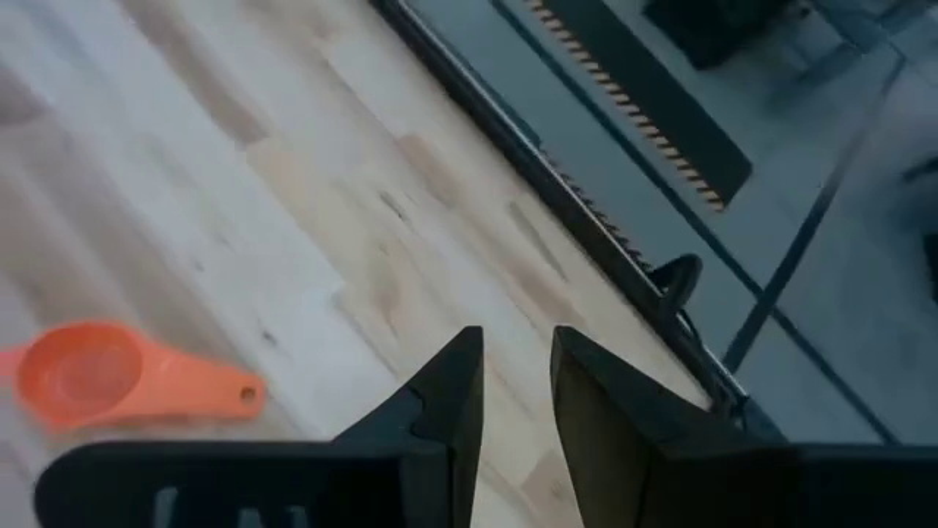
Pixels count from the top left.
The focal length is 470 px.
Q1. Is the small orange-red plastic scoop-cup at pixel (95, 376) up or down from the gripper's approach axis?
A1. It's down.

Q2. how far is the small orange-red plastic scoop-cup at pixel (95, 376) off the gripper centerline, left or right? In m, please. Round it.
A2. From here, 0.25 m to the left.

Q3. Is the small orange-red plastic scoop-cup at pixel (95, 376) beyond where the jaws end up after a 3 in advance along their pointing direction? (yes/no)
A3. Yes

